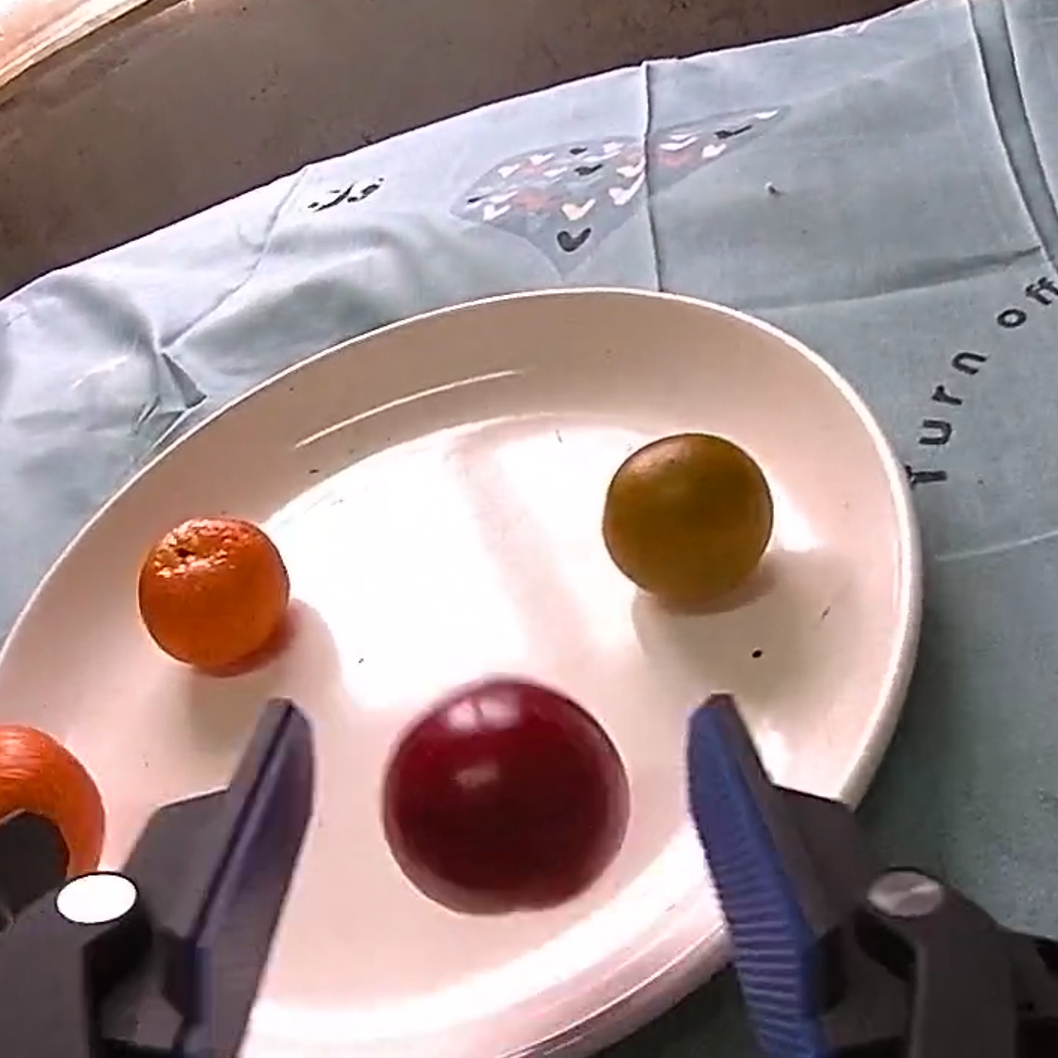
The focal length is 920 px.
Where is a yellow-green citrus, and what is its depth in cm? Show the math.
Location: (689, 515)
Edges: (637, 586), (741, 448)
Size in pixels = √((741 - 637)² + (586 - 448)²) = 173 px
Actual size ≈ 3.9 cm
Depth = focal length · actual size / size in pixels = 920 · 3.9 / 173 = 20.7 cm
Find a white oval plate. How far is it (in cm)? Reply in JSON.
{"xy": [865, 560], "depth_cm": 18.8}
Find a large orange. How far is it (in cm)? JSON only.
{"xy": [5, 784], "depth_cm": 15.4}
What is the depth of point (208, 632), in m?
0.24
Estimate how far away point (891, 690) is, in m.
0.15
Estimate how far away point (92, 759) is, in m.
0.24
